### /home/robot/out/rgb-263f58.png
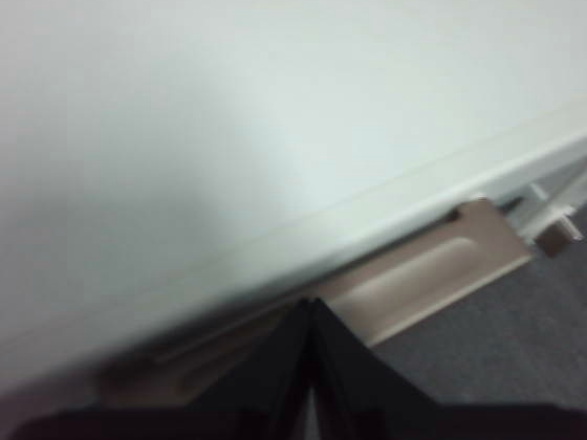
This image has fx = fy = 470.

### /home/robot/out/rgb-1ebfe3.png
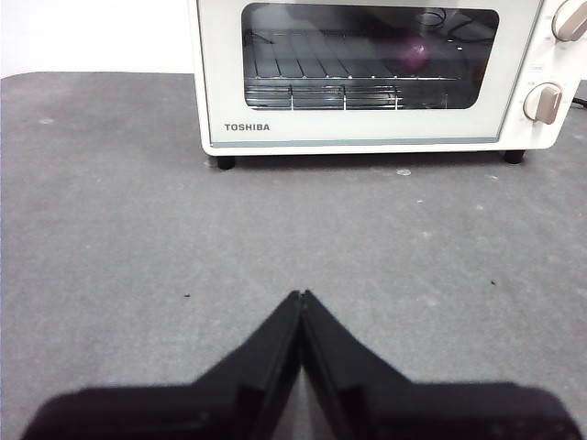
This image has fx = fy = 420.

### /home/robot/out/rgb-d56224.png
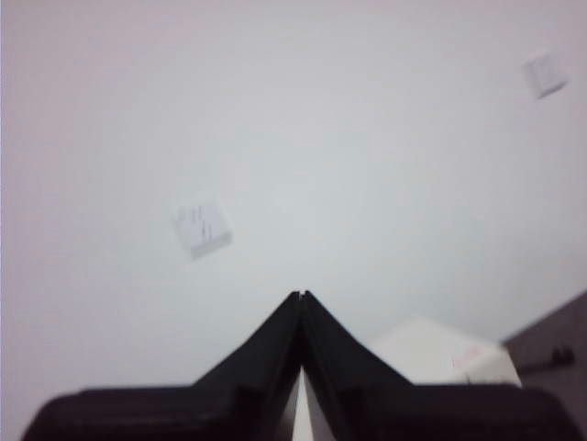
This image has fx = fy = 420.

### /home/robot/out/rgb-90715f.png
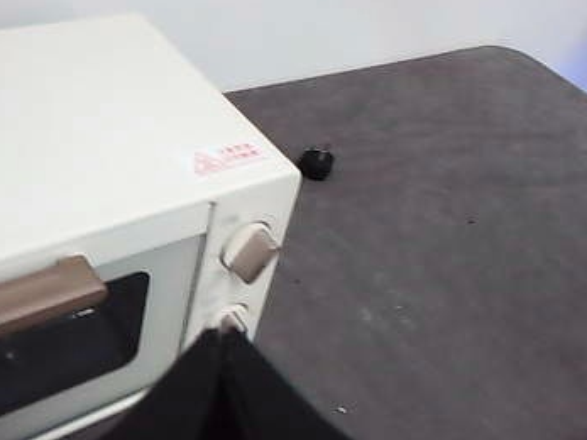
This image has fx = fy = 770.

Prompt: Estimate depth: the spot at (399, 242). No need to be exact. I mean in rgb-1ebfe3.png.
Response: 13 inches

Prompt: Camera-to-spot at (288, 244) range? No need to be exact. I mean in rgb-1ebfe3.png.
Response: 13 inches

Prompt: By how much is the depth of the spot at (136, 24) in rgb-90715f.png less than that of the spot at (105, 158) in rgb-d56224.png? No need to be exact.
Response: 9 inches

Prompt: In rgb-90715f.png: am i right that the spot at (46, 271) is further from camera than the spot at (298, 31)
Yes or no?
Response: no

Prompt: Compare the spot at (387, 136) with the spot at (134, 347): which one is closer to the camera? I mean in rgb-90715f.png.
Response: the spot at (134, 347)

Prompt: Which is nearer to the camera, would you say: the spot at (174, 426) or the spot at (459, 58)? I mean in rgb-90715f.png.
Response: the spot at (174, 426)

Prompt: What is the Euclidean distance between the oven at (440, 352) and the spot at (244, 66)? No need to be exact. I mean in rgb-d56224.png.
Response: 25 inches

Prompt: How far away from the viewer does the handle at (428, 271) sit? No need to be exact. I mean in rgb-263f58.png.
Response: 6 inches

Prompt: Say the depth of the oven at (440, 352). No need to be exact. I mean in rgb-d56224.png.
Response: 23 inches

